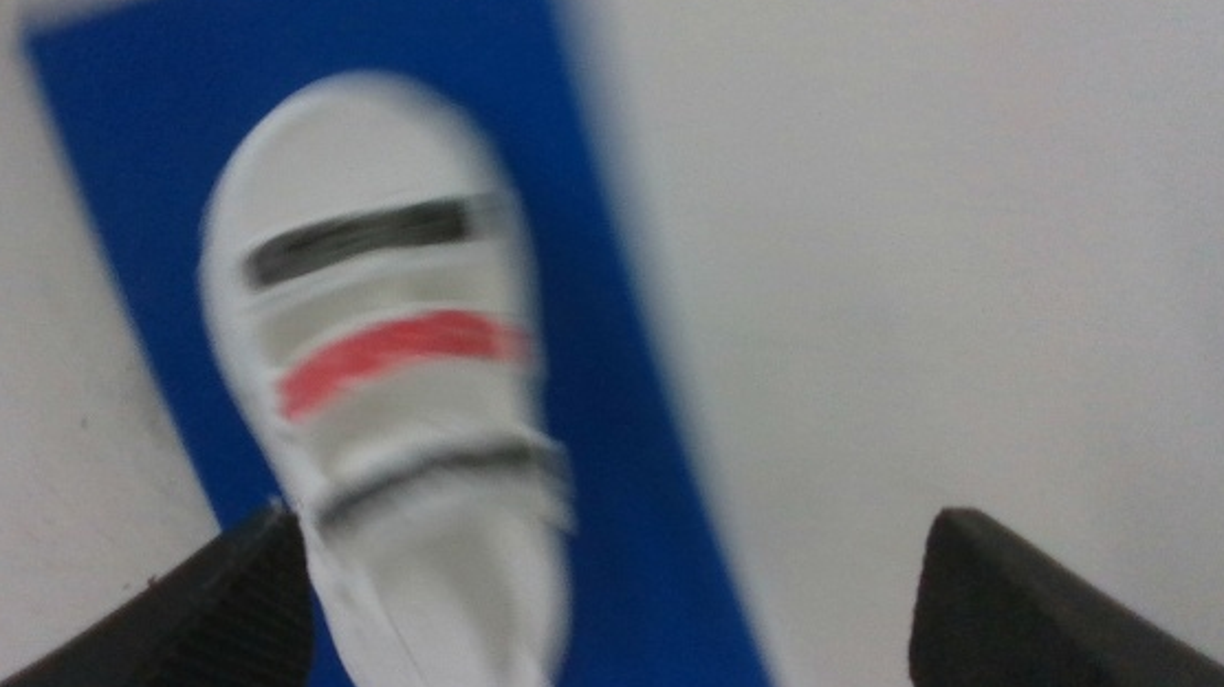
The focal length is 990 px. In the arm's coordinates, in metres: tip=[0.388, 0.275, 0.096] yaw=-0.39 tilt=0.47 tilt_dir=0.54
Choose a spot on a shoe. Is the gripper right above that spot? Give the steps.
Shoe: at (392, 373)
Spot straight below the gripper: (517, 540)
Gap right in the picture: about -0.020 m
Gap up in the picture: about 0.027 m
Picture right, in the arm's axes = (cos(yaw), sin(yaw)) = (cos(-0.39), sin(-0.39)) = (0.925, -0.380)
Picture up, in the arm's axes = (-sin(yaw), cos(yaw)) = (0.380, 0.925)
Move = gap right * picture right + gap up * picture up = -0.020 * (0.925, -0.380) + 0.027 * (0.380, 0.925) = (-0.008, 0.033) m
New position = tip + move = (0.388, 0.275) + (-0.008, 0.033) = (0.380, 0.308) m
Distance to move = sqrt((-0.008)^2 + 0.033^2) = 0.034 m
Lined up (within 0.02 m)? 0.034 >= 0.02, so no
